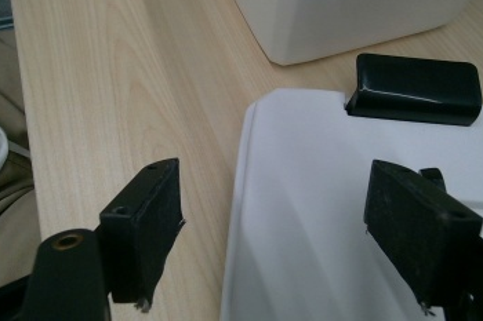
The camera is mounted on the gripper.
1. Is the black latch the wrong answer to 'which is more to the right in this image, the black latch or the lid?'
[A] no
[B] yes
A
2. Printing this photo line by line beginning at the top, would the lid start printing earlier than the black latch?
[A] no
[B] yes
A
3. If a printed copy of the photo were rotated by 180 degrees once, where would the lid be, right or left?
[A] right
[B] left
B
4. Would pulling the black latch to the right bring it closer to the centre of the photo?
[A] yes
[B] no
B
